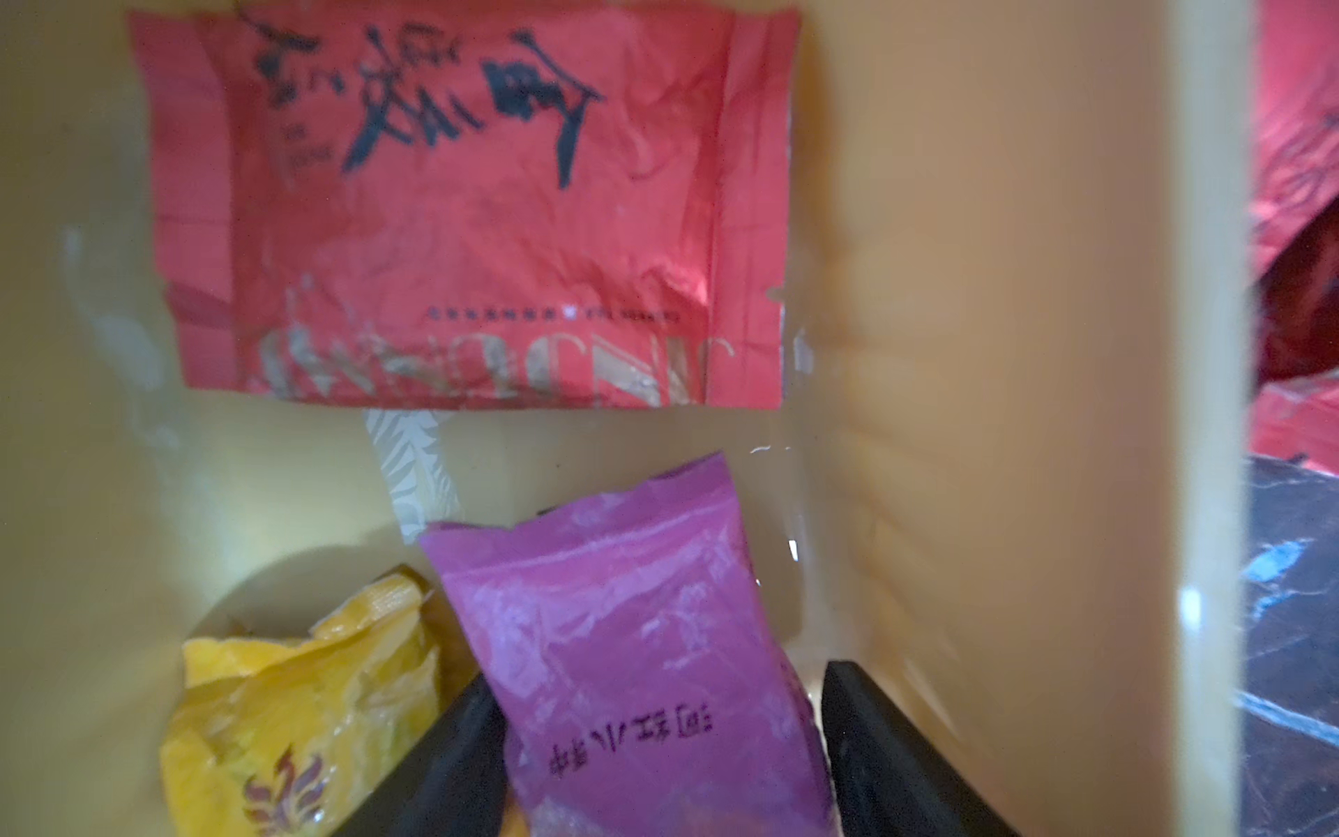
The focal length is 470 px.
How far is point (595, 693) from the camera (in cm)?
7.3
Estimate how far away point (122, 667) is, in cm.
8.7
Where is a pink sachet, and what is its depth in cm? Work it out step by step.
Pixel: (662, 736)
Edges: (509, 726), (770, 634)
Size in pixels = sqrt((770 - 509)^2 + (726 - 634)^2) = 277 px
True size: about 4.3 cm
Distance = focal length * true size / size in pixels = 470 * 4.3 / 277 = 7.3 cm
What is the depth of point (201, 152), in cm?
7.2
